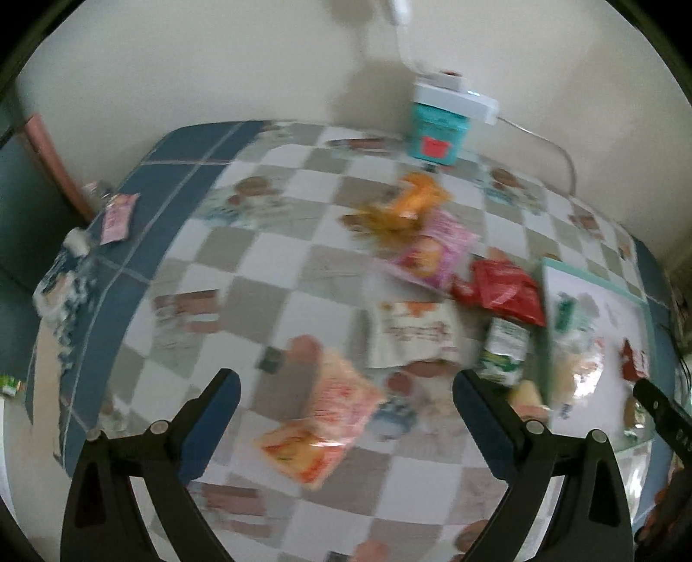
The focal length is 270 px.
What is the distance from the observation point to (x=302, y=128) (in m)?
0.389

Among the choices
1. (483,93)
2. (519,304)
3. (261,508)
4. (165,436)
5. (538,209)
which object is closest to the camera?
(165,436)

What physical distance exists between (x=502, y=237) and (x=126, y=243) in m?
0.531

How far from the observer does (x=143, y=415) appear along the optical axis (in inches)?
7.71

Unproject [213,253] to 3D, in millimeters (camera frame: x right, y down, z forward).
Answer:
(-152, -50, 280)

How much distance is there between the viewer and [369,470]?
188 mm

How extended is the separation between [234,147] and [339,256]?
0.981ft

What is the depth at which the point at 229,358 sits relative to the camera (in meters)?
0.229

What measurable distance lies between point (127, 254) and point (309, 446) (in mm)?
351

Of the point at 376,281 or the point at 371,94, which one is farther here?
the point at 371,94

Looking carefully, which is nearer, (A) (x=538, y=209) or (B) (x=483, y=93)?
(B) (x=483, y=93)

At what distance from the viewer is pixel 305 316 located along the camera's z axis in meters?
0.248

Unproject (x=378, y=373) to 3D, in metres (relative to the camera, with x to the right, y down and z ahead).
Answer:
(0.029, 0.067, 0.226)

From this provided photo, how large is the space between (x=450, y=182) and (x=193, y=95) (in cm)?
54.0

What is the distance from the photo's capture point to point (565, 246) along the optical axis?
0.969 ft

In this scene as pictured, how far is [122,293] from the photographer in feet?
0.839

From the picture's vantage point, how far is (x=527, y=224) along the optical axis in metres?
0.309

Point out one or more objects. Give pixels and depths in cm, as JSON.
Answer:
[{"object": "pale orange-and-pink soft packet", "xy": [329, 428], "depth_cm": 17.0}]
